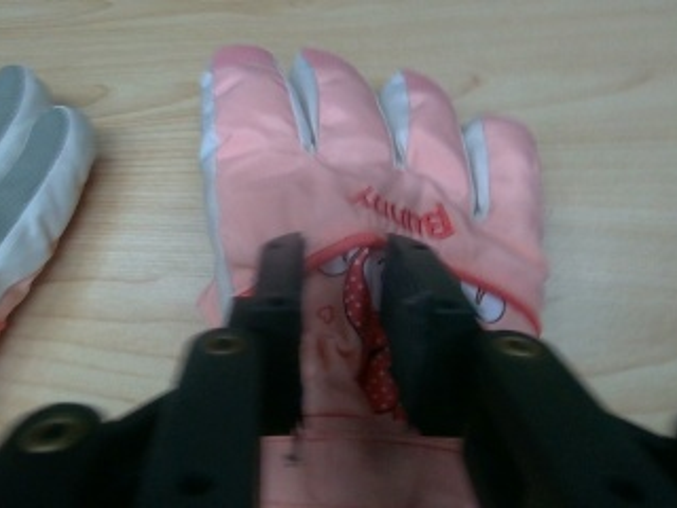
Q1. Camera-to-point (629, 87) range?
A1. 0.191 m.

Q2. camera to the pink glove seen at (358, 159) distance pls
A2. 0.137 m.

Q3. Out of point (293, 134) and point (601, 197), which is closer in?
A3. Point (293, 134).

Q4. Check which of point (601, 77) and point (37, 396) is farther from the camera.
A4. Point (601, 77).

Q5. Would you say point (544, 49) is behind point (481, 223), depth-wise, from the camera's view?
A5. Yep.

